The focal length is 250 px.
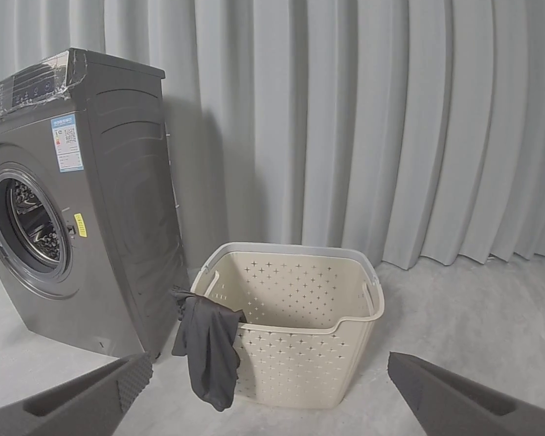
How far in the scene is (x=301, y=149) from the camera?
0.99 metres

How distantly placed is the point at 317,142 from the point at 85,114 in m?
0.79

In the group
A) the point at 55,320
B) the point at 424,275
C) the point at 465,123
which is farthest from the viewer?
the point at 424,275

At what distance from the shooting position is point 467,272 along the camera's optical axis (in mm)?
1105

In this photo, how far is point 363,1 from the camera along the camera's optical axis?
0.76 meters

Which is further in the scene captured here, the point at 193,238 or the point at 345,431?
the point at 193,238

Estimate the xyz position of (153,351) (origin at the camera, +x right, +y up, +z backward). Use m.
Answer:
(-0.360, -0.407, -0.670)

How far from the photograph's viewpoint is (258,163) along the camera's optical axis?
3.459ft

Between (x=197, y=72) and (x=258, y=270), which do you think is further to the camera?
(x=197, y=72)

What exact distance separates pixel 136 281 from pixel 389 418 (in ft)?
2.51

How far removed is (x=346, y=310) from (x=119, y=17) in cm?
131.9

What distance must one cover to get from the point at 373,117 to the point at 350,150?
0.16 meters

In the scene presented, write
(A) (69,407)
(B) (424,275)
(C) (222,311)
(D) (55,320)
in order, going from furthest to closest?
(B) (424,275)
(D) (55,320)
(C) (222,311)
(A) (69,407)

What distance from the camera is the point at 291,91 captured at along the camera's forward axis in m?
0.87

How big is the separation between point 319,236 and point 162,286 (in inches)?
26.39

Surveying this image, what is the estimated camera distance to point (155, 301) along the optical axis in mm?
706

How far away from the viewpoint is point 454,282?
1.05 meters

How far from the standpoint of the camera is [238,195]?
3.429 ft

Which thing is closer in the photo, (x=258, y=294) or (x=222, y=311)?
(x=222, y=311)

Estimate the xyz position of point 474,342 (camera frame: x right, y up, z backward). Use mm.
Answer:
(728, -440, -707)

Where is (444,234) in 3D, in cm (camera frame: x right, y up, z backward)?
(84.2, -7.6, -110.3)

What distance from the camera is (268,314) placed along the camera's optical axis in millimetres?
758

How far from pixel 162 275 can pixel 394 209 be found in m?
0.98
